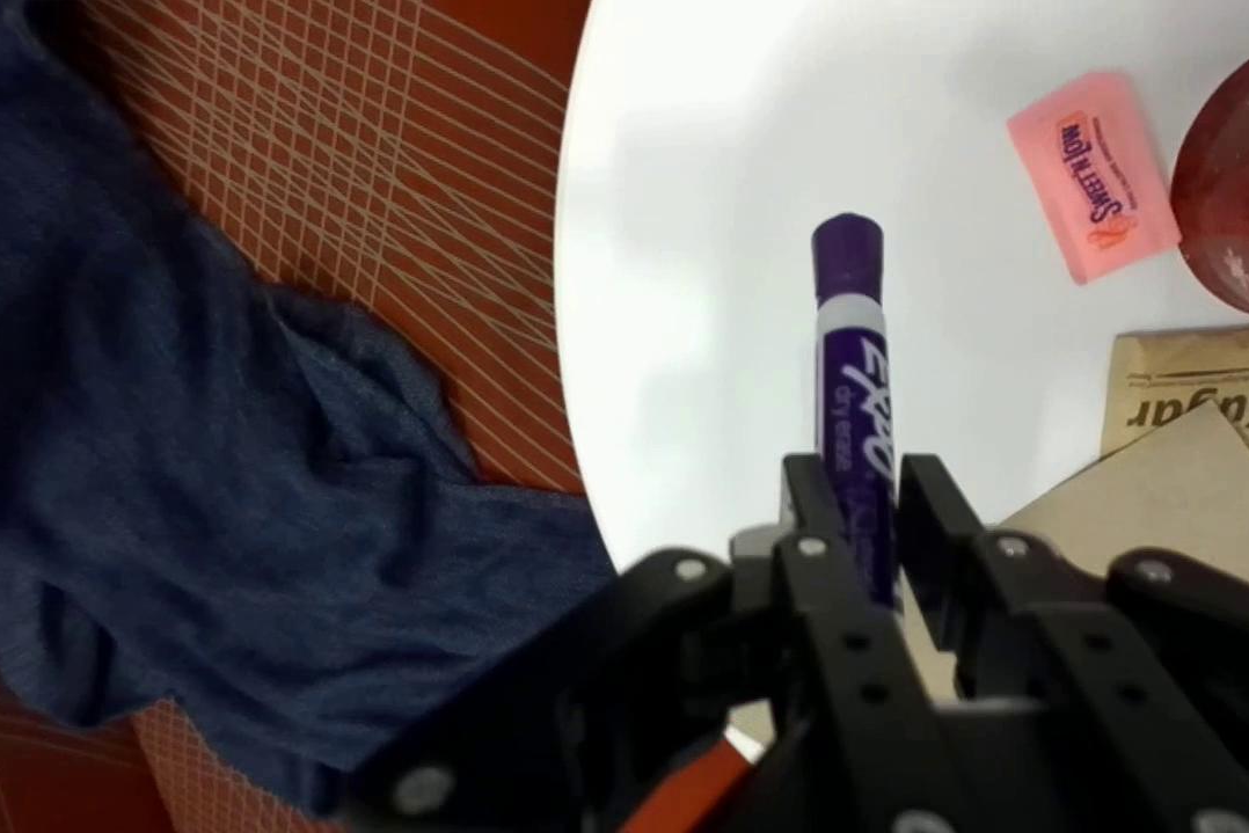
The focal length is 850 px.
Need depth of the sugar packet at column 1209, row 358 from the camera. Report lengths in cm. about 29.5 centimetres
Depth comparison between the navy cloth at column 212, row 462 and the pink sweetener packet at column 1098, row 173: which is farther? the navy cloth
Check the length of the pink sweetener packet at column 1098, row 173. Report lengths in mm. about 63 millimetres
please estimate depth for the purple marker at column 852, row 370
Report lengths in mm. about 184 millimetres
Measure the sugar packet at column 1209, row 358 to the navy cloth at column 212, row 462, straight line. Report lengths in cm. about 59.9 centimetres
